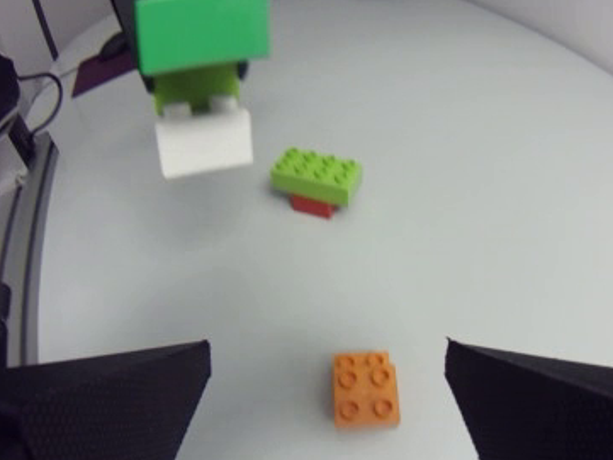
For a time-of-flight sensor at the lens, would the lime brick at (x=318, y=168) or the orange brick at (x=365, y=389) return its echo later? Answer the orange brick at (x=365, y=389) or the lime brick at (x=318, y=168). The lime brick.
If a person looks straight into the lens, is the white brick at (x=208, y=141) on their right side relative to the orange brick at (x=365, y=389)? Yes.
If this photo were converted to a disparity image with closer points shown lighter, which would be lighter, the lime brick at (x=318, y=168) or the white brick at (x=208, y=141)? The white brick.
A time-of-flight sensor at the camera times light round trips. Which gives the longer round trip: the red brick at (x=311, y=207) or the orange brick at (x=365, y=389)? The red brick.
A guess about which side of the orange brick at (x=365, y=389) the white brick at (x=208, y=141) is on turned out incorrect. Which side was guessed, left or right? Right.
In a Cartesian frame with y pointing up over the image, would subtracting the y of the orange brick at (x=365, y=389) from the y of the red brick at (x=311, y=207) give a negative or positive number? Positive.
